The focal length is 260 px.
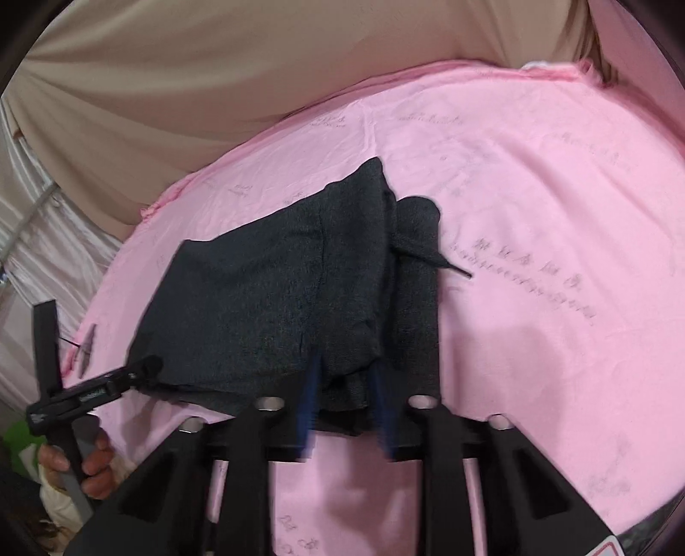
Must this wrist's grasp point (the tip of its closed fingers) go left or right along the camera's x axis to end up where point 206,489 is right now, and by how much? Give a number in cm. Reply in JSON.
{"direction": "left", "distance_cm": 4.0}

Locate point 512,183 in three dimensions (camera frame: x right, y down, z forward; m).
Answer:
(0.147, -0.093, 0.186)

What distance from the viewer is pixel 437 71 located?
393mm

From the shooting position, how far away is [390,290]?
0.144 metres

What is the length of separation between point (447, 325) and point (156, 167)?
2.753ft

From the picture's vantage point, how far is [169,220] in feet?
1.889

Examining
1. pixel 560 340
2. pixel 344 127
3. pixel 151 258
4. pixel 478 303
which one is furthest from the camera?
pixel 151 258

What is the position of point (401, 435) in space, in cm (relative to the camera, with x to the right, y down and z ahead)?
(1.6, 4.2, 6.7)

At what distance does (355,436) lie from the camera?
132 millimetres

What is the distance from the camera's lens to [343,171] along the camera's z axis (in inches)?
12.01

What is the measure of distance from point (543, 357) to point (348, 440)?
0.118m

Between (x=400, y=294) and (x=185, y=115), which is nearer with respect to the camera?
(x=400, y=294)

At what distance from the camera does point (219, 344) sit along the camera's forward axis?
18.2 centimetres

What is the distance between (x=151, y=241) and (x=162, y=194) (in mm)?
252

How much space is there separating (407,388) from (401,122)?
1.255 feet

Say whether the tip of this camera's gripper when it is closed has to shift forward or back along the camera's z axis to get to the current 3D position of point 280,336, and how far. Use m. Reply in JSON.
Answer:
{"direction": "forward", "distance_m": 0.031}

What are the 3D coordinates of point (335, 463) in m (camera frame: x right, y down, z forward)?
(-0.006, 0.098, 0.126)

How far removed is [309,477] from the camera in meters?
0.125

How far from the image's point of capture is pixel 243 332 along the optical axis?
17.6 cm

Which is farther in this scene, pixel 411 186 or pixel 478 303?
pixel 411 186

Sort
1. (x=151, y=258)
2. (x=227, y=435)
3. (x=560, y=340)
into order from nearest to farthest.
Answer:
1. (x=227, y=435)
2. (x=560, y=340)
3. (x=151, y=258)

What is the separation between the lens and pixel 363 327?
11.9cm

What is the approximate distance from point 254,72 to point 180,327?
48.8cm

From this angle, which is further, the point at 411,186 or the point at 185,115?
the point at 185,115

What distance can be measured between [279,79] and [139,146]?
43.6 cm

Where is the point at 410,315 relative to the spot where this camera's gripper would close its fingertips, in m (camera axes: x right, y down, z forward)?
(0.033, -0.023, 0.007)

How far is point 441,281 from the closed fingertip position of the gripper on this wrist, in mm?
84
